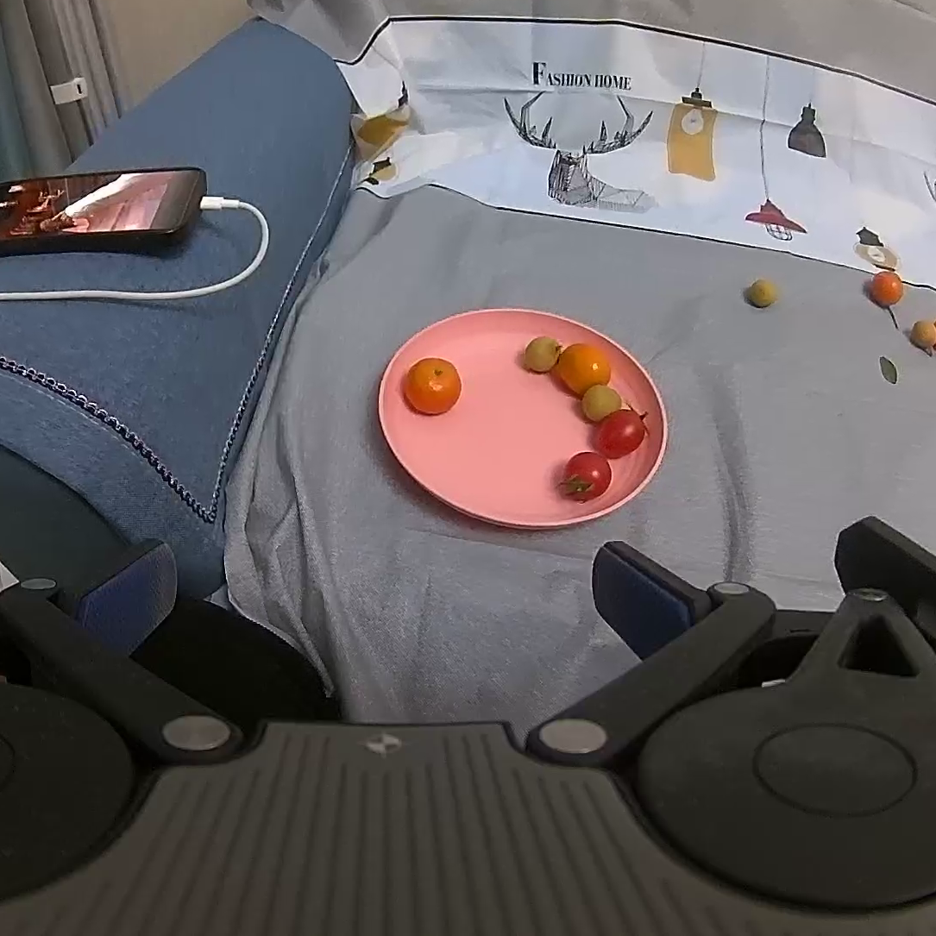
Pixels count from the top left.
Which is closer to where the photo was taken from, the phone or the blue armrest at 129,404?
blue armrest
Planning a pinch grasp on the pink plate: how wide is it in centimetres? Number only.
20.0
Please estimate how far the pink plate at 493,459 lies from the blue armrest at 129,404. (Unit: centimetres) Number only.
23.7
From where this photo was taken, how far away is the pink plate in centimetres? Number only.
42.5
